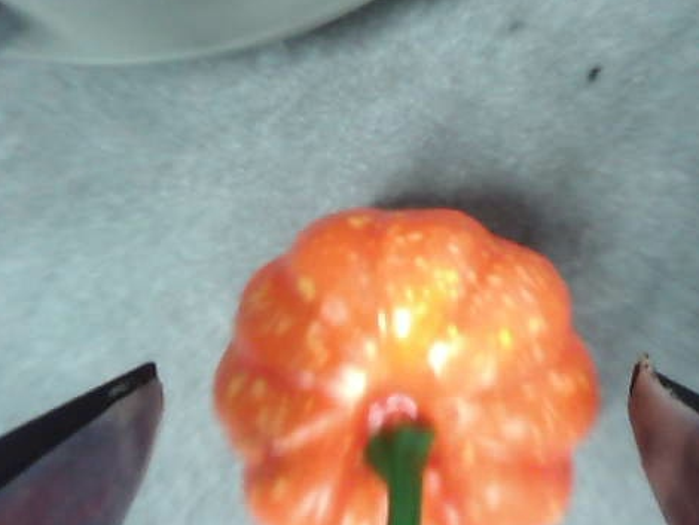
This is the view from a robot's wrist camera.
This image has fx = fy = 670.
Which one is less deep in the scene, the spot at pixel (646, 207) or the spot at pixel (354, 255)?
spot at pixel (354, 255)
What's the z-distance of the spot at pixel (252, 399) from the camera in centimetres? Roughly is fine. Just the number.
13
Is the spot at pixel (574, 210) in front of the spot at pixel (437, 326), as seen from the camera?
Nope.
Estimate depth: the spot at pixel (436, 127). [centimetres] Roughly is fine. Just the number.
18
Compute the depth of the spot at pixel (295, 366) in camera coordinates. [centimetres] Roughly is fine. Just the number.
13
